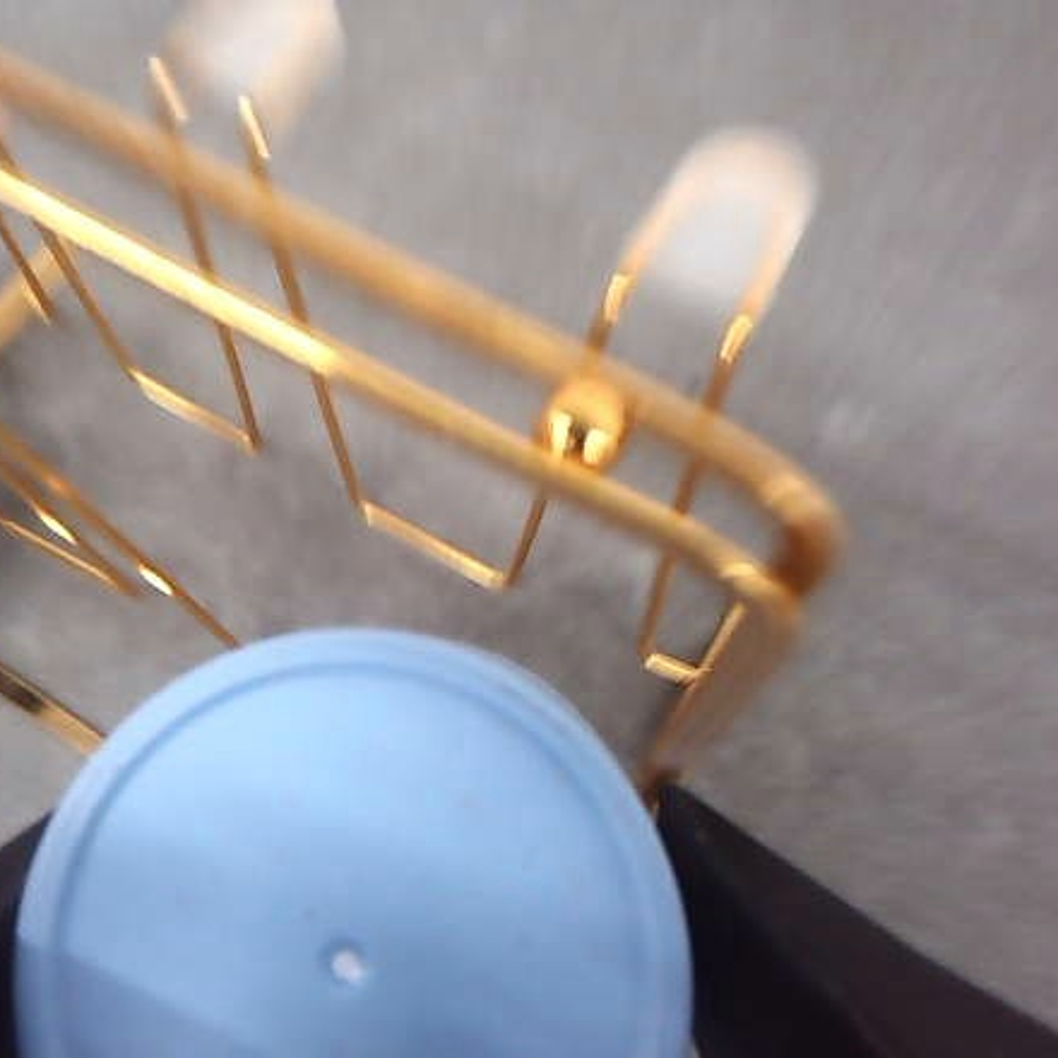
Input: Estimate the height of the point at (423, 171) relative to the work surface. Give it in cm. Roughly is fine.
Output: 0 cm.
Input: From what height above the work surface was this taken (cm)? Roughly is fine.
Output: 27 cm.
